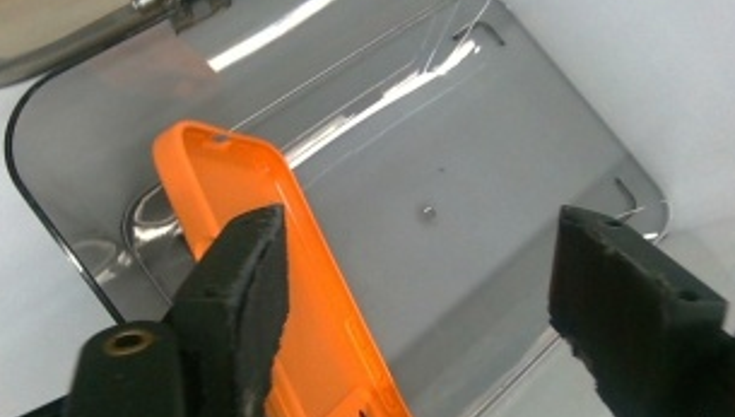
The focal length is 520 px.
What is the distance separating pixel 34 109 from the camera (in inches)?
5.16

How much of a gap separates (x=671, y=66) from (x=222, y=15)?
207mm

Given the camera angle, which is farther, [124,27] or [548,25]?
[548,25]

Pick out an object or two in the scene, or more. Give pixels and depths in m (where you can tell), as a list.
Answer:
- orange phone case (348, 331): 0.214 m
- smoky clear plastic box (709, 42)

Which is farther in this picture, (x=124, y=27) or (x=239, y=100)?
(x=239, y=100)

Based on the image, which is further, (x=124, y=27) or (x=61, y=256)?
(x=61, y=256)

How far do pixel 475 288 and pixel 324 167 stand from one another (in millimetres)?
89

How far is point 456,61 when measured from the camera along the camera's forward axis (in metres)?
0.268

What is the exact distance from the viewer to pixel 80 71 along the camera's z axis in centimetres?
14.0

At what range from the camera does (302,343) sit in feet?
0.605

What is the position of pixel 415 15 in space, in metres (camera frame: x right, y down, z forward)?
(0.025, -0.099, 0.270)

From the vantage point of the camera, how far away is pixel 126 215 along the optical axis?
221 millimetres

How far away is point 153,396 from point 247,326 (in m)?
0.020

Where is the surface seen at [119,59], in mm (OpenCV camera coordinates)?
(-70, -42, 149)

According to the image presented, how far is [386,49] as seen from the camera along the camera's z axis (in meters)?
0.262

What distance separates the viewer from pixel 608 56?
0.835 feet

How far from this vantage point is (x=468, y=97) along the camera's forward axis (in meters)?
0.264

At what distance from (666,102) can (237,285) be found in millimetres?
238
